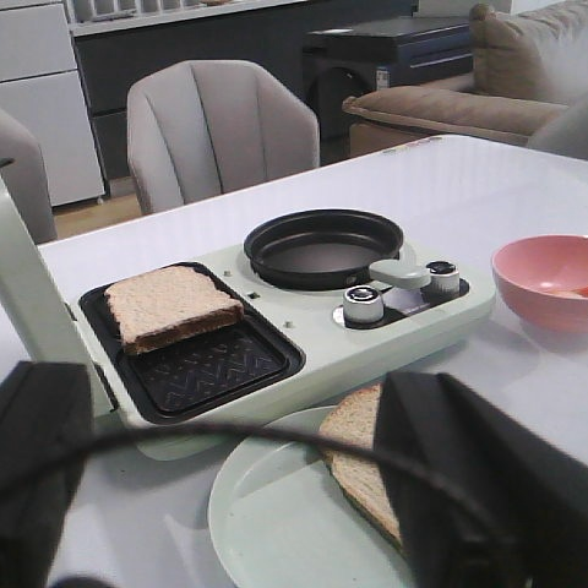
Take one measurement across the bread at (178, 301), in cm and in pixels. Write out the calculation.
Physical size ~ 9.5 cm
Edge pixels: (117, 322), (217, 288)
Size in the image = sqrt((217 - 117)**2 + (322 - 288)**2) = 106 px
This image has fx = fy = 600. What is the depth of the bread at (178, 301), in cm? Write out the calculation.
Distance = focal length * physical size / size in the image = 600 * 9.5 / 106 = 53.8 cm
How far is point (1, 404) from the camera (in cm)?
9.3
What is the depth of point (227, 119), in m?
1.498
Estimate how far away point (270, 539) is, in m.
0.391
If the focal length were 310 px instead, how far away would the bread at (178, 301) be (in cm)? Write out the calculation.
Distance = focal length * physical size / size in the image = 310 * 9.5 / 106 = 27.8 cm
